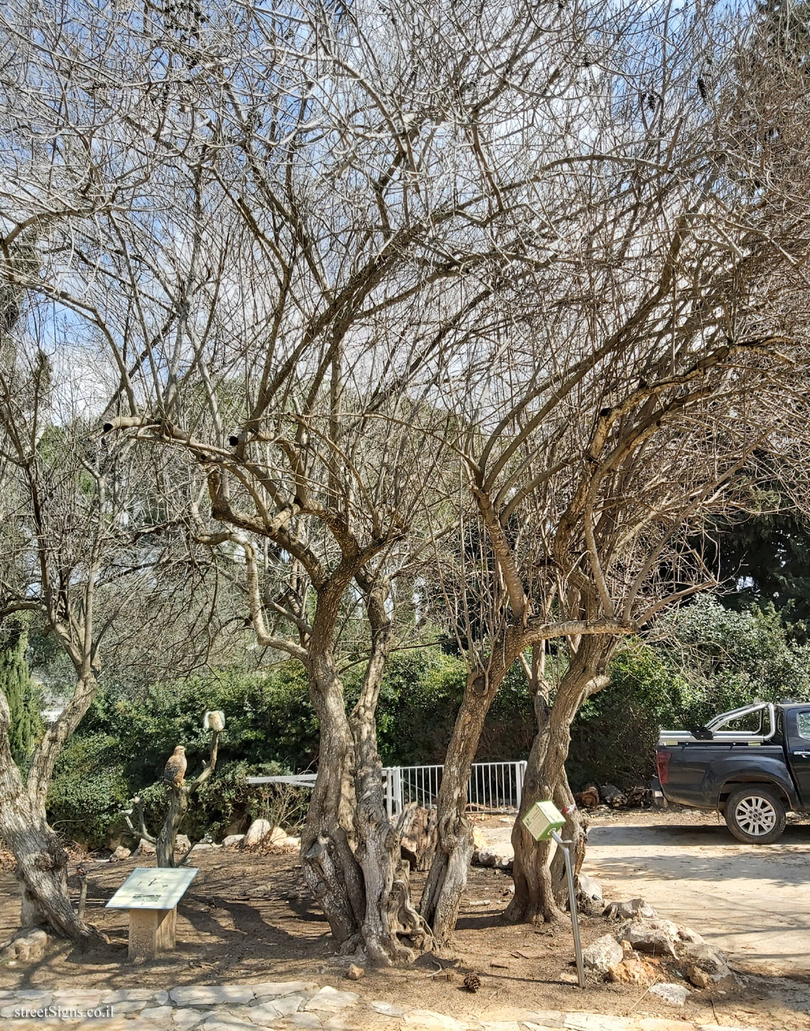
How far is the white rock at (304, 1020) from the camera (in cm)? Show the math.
Edge pixels: (286, 1020), (321, 1022)
True size ≈ 19.0 cm
Size in pixels = √((321 − 286)² + (1022 − 1020)²) = 35 px
Focal length ≈ 850 px
Depth = focal length × true size ÷ size in pixels = 850 × 19.0 ÷ 35 = 461.4 cm
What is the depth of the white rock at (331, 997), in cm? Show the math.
Edge pixels: (309, 1000), (357, 1002)
True size ≈ 27.5 cm
Size in pixels = √((357 − 309)² + (1002 − 1000)²) = 48 px
Depth = focal length × true size ÷ size in pixels = 850 × 27.5 ÷ 48 = 487.0 cm
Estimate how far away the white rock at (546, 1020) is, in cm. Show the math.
Edge pixels: (523, 1018), (564, 1020)
True size ≈ 22.6 cm
Size in pixels = √((564 − 523)² + (1020 − 1018)²) = 41 px
Depth = focal length × true size ÷ size in pixels = 850 × 22.6 ÷ 41 = 468.5 cm
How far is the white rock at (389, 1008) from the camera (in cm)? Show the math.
Edge pixels: (370, 1004), (403, 1014)
True size ≈ 19.5 cm
Size in pixels = √((403 − 370)² + (1014 − 1004)²) = 34 px
Depth = focal length × true size ÷ size in pixels = 850 × 19.5 ÷ 34 = 487.5 cm
